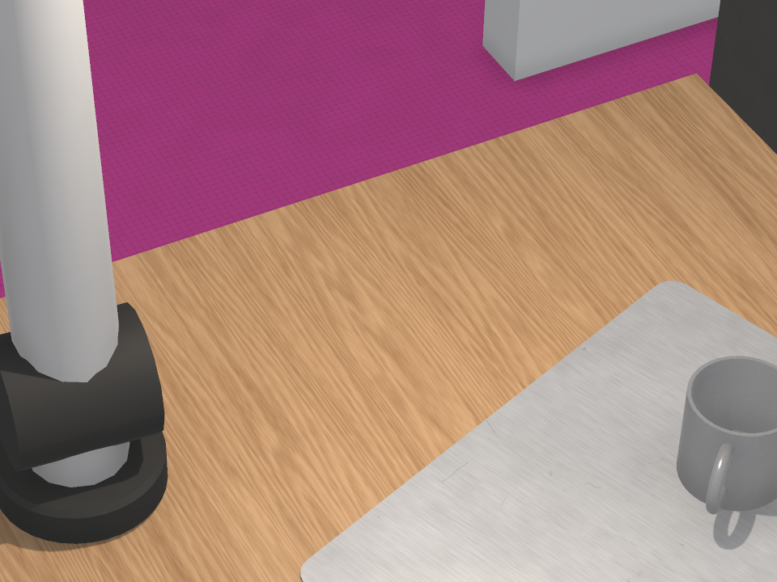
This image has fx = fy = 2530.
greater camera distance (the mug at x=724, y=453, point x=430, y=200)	Point x=430, y=200.
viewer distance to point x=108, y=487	6.0 ft.
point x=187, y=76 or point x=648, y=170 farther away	Point x=187, y=76.
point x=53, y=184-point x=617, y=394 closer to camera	Point x=53, y=184.
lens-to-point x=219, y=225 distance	10.6 ft.
